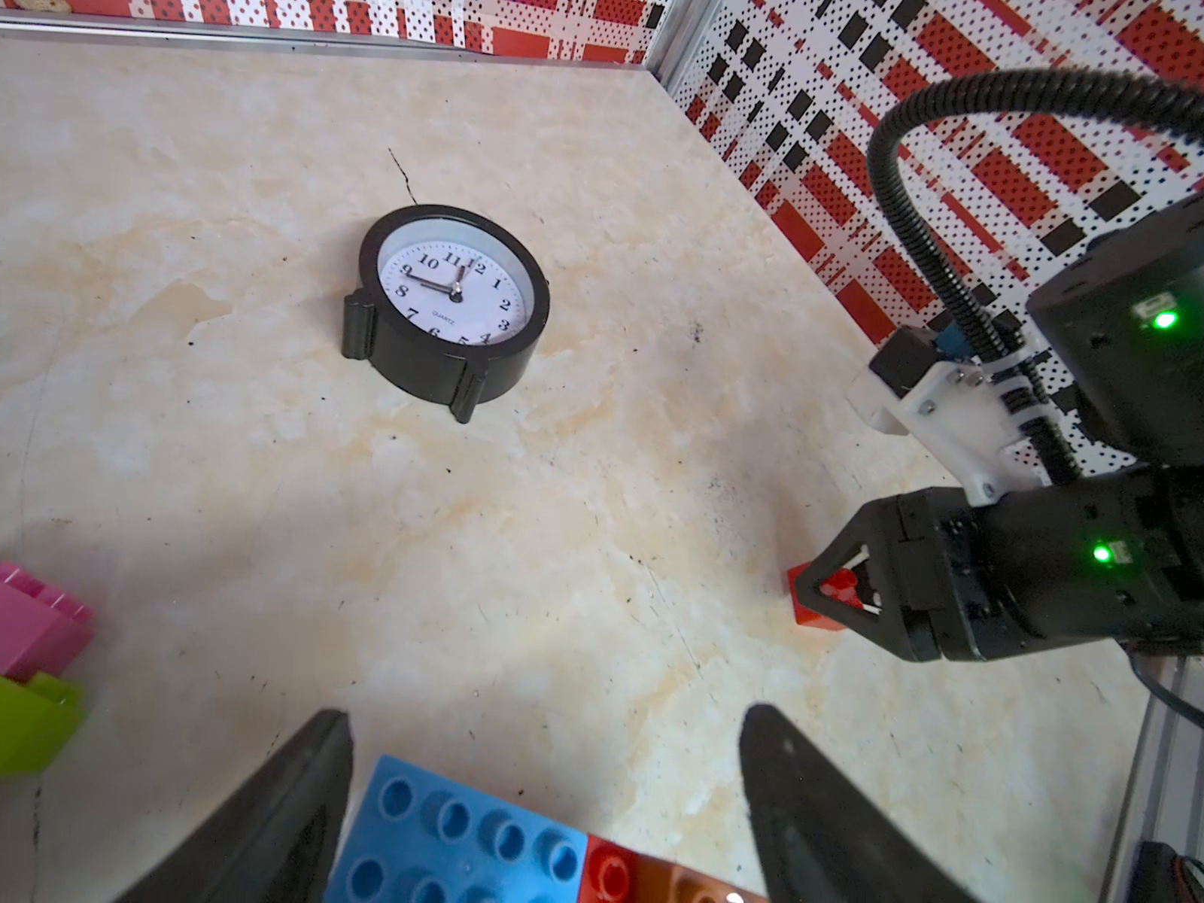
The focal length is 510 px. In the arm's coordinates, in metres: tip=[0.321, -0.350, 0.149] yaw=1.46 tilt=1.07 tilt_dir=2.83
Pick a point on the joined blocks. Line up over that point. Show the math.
Joined blocks: pixel (463, 829)
Where the gripper would land: (424, 765)
Offset right in the image ≈ -0.001 m
Offset up in the image ≈ -0.016 m
Image right, in the arm's axes = (cos(yaw), sin(yaw)) = (cos(1.46), sin(1.46)) = (0.111, 0.994)
Image up, in the arm's axes = (-sin(yaw), cos(yaw)) = (-0.994, 0.111)
Move = offset right × image right + offset up × image up = -0.001 × (0.111, 0.994) + (-0.016) × (-0.994, 0.111) = (0.016, -0.003) m
New position = tip + move = (0.321, -0.350) + (0.016, -0.003) = (0.337, -0.353) m
Length of the move = √(0.016² + (-0.003)²) = 0.016 m
Already lined up (within 0.02 m)? 0.016 < 0.02, so yes
